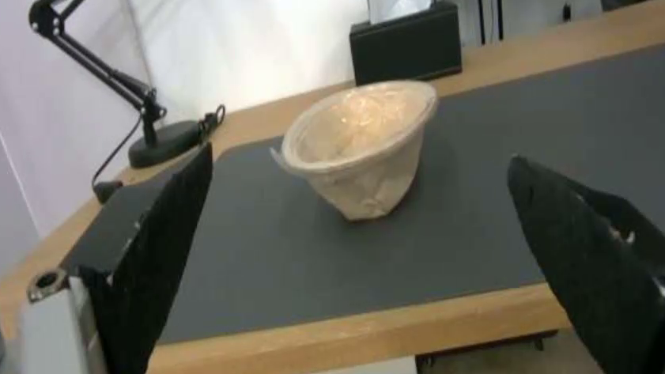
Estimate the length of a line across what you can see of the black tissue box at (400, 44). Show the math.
True size ≈ 19.5 cm
Edges: (351, 51), (460, 36)
Size in the image = √((460 - 351)² + (51 - 36)²) = 110 px
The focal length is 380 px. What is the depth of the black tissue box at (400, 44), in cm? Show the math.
Depth = focal length × true size / size in the image = 380 × 19.5 / 110 = 67.4 cm
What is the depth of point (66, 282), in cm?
7.4
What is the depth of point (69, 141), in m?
0.937
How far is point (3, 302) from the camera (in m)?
0.437
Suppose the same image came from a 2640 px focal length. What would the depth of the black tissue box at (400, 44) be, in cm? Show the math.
Depth = focal length × true size / size in the image = 2640 × 19.5 / 110 = 468.0 cm
